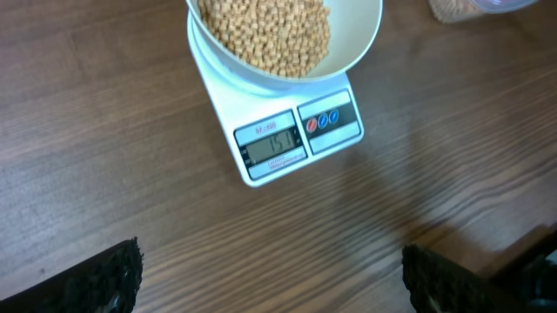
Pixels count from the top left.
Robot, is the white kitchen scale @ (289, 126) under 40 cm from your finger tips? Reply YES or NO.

YES

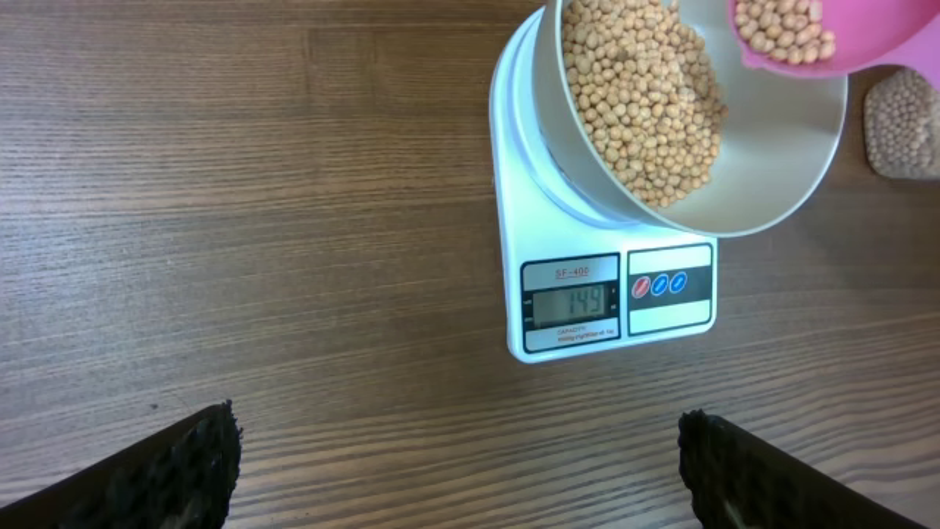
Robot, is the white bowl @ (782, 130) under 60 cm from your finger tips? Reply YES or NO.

YES

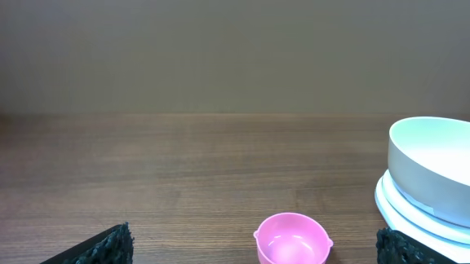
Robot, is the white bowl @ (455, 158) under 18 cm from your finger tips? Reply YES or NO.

NO

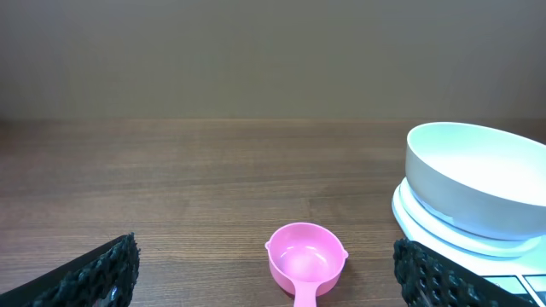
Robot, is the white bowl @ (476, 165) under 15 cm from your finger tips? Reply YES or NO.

NO

